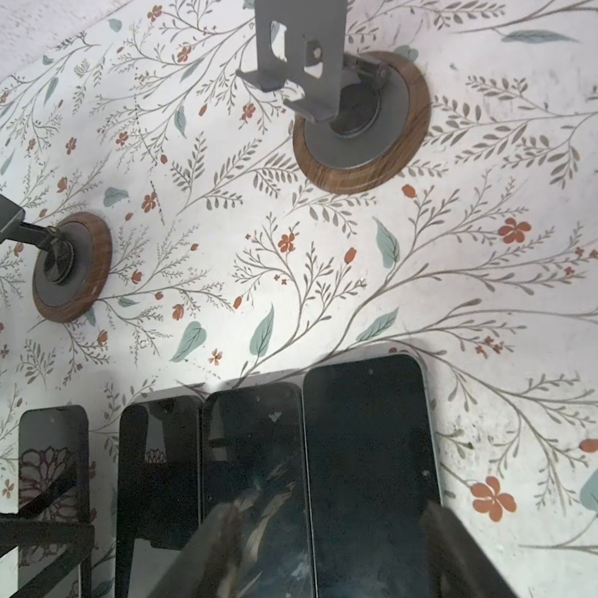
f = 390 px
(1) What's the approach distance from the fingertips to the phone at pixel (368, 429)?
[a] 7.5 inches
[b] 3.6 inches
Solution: b
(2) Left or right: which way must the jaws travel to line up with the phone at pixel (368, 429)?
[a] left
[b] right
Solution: b
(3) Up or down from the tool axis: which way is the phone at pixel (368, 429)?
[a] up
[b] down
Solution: b
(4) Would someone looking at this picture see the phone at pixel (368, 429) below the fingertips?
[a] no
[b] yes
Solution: a
